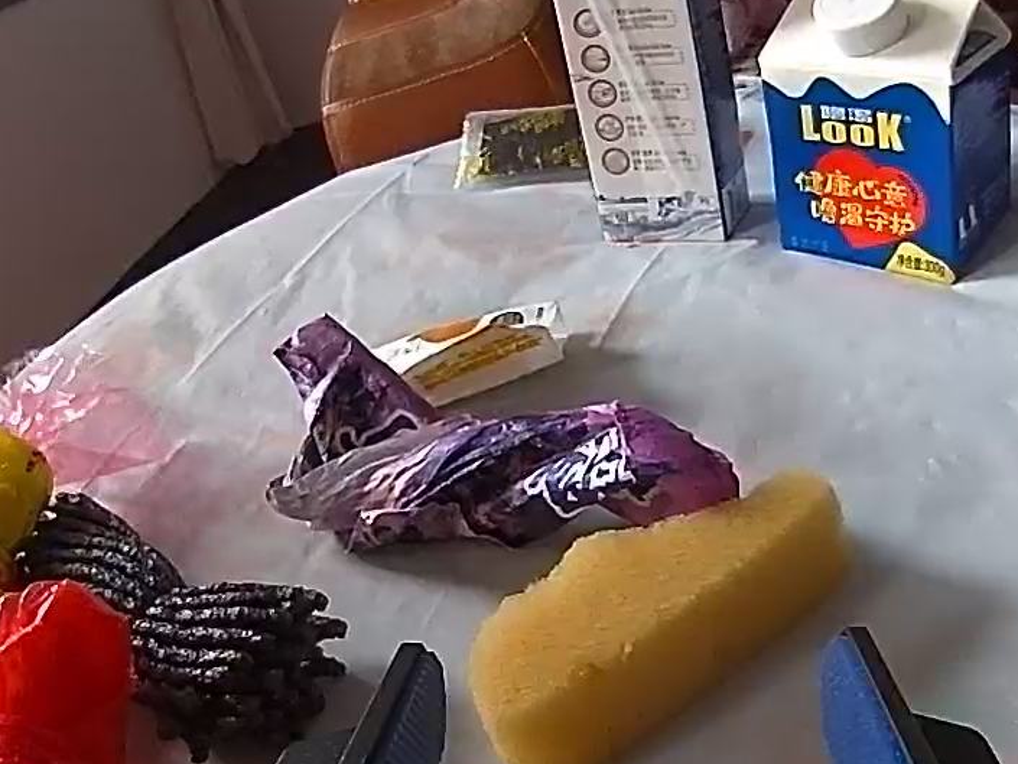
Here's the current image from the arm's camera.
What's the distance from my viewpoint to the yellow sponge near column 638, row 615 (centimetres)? 16.4 cm
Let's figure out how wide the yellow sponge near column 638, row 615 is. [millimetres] 38 mm
